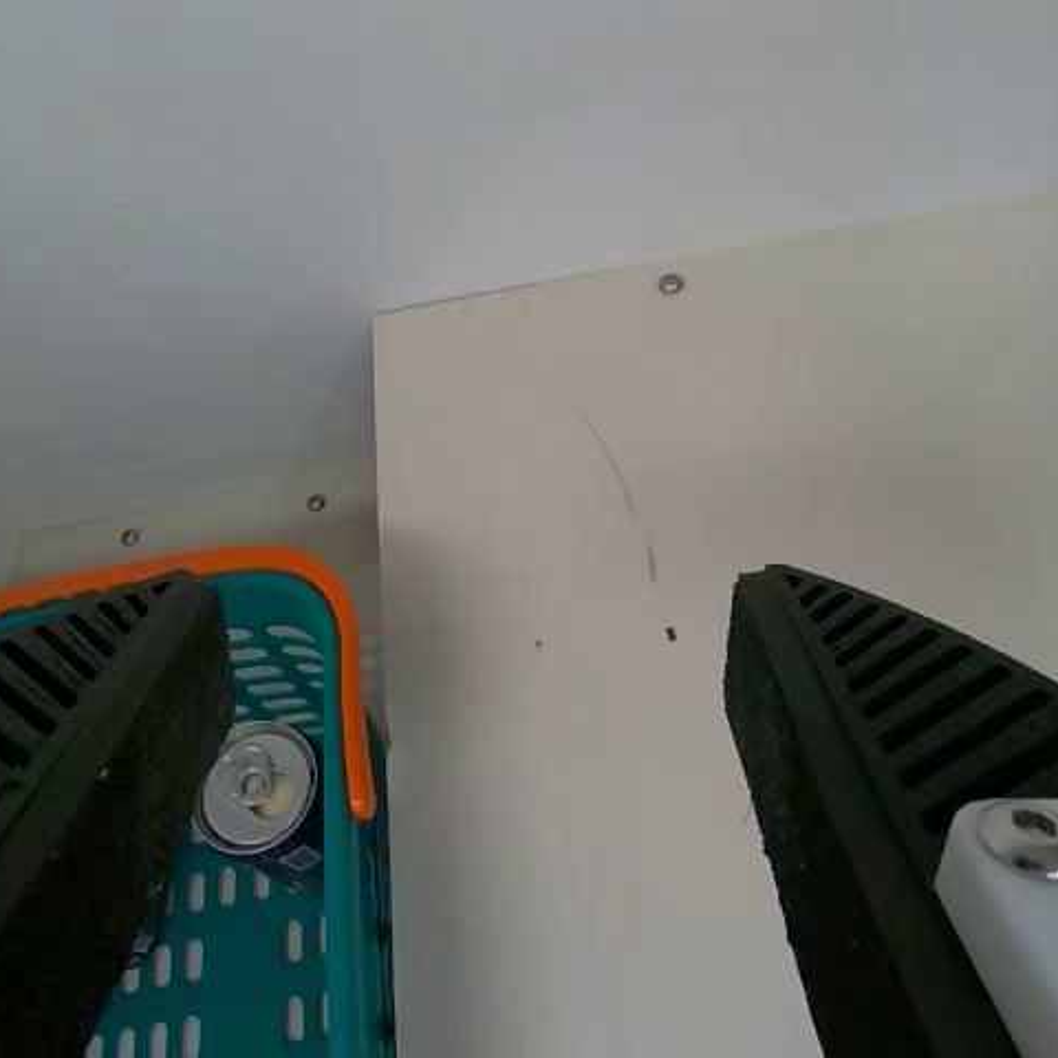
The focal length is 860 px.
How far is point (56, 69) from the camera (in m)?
0.35
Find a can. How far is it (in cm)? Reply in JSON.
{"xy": [258, 814], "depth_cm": 34.2}
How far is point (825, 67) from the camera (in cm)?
39.5
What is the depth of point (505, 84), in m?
0.38
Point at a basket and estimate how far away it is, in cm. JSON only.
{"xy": [263, 970], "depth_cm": 45.2}
